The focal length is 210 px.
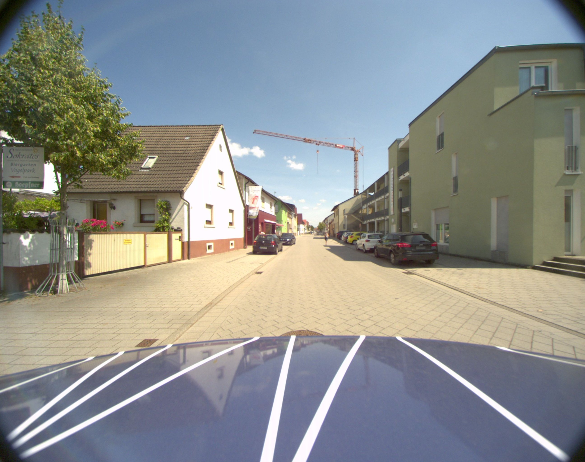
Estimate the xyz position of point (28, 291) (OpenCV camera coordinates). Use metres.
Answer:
(-6.69, 1.46, 5.18)

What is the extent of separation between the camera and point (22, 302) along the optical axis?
4818 mm

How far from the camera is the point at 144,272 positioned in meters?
8.21

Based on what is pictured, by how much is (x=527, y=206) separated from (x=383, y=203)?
27349 mm

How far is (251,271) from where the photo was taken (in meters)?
8.80

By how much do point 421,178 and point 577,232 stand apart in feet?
28.5

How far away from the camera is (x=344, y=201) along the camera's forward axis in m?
43.8

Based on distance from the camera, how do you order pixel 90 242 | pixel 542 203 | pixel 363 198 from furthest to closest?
pixel 363 198 > pixel 542 203 > pixel 90 242

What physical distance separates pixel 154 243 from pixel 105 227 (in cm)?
315

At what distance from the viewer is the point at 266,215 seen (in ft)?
85.5

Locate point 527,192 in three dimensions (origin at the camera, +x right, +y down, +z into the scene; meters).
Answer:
(8.61, -1.49, 7.57)

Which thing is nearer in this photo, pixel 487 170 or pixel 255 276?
pixel 255 276

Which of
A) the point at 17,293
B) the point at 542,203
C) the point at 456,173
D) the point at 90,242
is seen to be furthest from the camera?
the point at 456,173

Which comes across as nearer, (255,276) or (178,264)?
(255,276)

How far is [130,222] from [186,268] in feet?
14.9

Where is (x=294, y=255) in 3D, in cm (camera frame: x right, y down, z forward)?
(6, 158, 1461)

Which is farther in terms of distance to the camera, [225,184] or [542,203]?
[225,184]

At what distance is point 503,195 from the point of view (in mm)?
8535

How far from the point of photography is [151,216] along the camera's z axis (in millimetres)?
10639

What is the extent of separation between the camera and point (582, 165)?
23.6 ft

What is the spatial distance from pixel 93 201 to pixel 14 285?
719 cm

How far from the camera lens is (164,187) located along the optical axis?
10.5m

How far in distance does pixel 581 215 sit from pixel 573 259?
1554 millimetres
